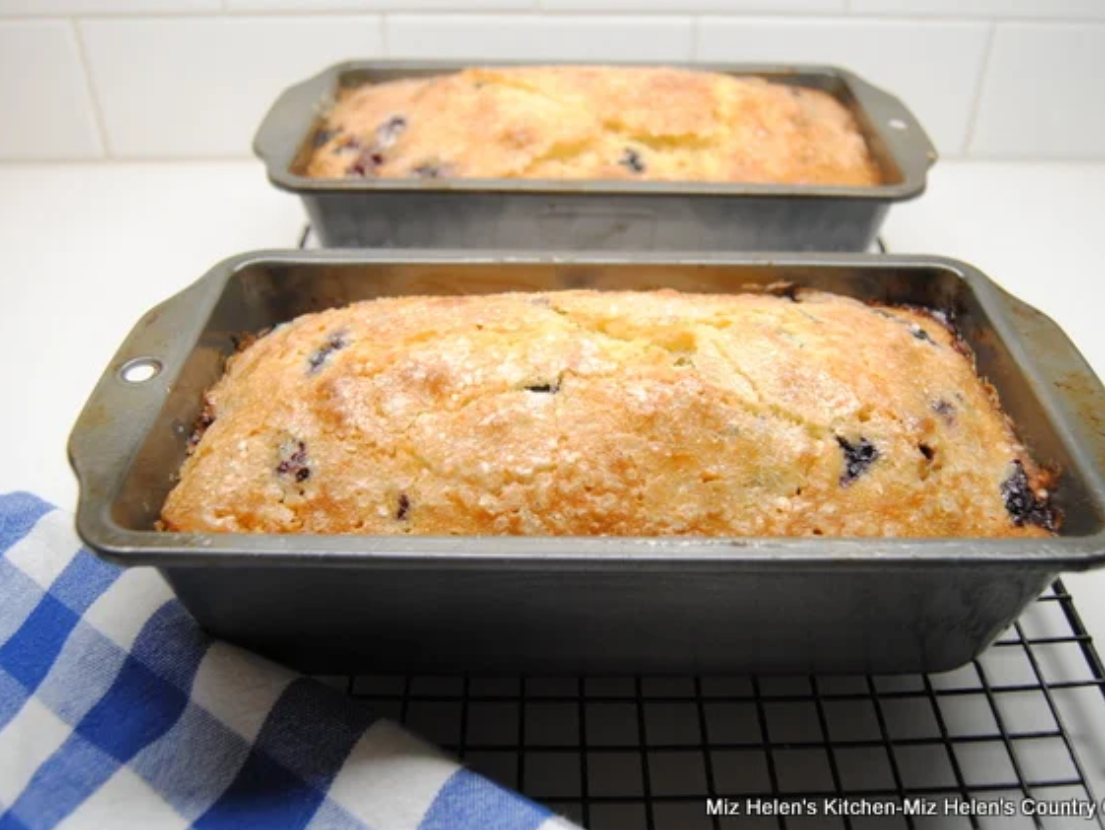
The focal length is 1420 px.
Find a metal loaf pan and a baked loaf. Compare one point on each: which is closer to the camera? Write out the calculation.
Metal loaf pan: pixel (599, 574), depth ≈ 32.7 cm
Baked loaf: pixel (611, 424), depth ≈ 37.4 cm
Compare the depths: 32.7 < 37.4
Answer: metal loaf pan
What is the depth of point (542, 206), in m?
0.478
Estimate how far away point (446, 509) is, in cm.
36.4
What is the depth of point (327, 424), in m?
0.379
